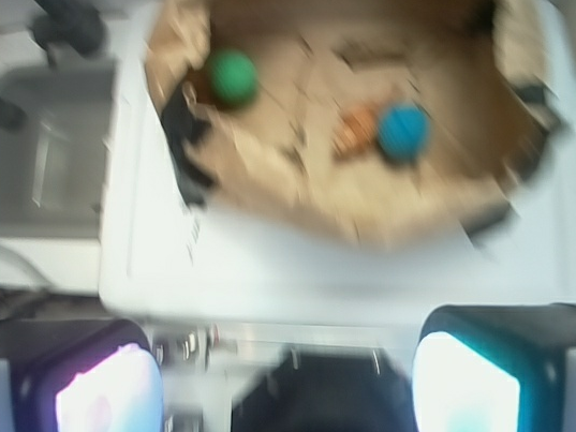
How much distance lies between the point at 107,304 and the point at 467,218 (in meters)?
0.280

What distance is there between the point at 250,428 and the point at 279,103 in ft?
0.844

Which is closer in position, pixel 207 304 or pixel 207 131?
pixel 207 131

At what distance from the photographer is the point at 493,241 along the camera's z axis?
11.12 inches

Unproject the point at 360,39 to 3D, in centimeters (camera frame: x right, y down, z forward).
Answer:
(6.4, -15.4, 30.5)

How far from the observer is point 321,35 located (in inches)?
12.17

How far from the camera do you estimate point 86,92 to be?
34.8 cm

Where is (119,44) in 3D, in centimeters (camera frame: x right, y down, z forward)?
(-16.4, -16.8, 33.0)

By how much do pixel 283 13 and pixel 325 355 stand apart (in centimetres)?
28.8

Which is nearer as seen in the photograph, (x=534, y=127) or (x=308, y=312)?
(x=534, y=127)

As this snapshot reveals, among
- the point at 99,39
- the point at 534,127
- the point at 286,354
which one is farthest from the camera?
the point at 99,39

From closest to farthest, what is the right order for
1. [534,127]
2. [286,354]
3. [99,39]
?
1. [534,127]
2. [286,354]
3. [99,39]

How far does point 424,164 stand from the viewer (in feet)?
0.945

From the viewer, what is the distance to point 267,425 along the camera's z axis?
0.248m

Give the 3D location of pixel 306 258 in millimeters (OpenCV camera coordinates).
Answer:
(15, 35, 288)

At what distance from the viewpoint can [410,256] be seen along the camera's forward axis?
0.284 metres

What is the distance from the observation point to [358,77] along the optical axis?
305mm

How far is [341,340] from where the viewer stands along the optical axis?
277mm

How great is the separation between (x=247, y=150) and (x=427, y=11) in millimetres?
240

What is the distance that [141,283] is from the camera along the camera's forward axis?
293 mm

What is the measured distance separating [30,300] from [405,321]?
336mm

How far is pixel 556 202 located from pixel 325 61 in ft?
0.743
